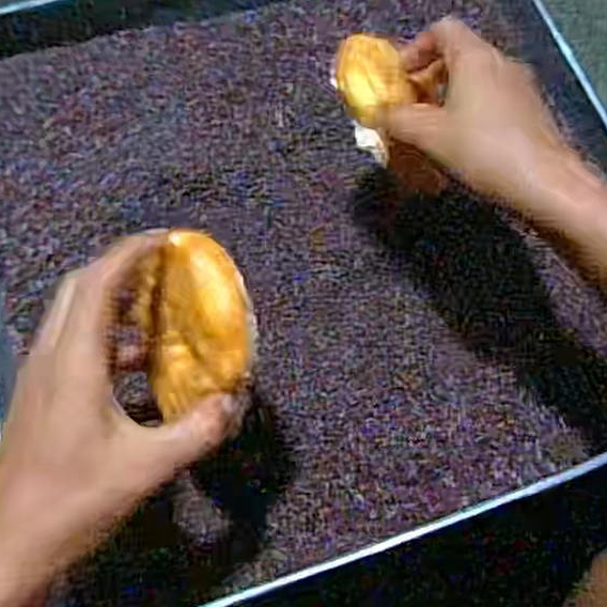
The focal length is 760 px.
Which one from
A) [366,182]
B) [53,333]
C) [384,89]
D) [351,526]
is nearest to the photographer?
[53,333]

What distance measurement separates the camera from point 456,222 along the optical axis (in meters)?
0.529

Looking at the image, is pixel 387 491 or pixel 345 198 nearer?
pixel 387 491

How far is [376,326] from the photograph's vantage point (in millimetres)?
529

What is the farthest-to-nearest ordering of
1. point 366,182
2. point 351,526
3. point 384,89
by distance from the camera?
point 366,182, point 351,526, point 384,89

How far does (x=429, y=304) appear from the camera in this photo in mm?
524

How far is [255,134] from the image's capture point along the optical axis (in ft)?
2.004

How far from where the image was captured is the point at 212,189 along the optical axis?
23.34 inches

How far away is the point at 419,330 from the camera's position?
51.9 centimetres

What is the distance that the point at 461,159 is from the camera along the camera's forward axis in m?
0.379

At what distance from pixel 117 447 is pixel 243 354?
69mm

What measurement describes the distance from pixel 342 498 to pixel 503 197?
0.744ft

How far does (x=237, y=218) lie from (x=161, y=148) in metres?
0.090

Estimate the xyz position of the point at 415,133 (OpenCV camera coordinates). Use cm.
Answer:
(5.9, -8.9, 39.5)

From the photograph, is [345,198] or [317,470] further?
[345,198]

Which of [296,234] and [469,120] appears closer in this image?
[469,120]

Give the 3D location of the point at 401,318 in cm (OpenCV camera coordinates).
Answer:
(6.9, 1.1, 52.6)

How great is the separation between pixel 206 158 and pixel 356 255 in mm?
146

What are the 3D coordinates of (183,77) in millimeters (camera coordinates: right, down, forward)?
(-96, -185, 644)

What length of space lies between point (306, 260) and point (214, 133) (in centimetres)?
13.8

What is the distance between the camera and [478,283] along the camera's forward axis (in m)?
0.518

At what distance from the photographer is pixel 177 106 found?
0.631 m

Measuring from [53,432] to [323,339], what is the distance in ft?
0.728
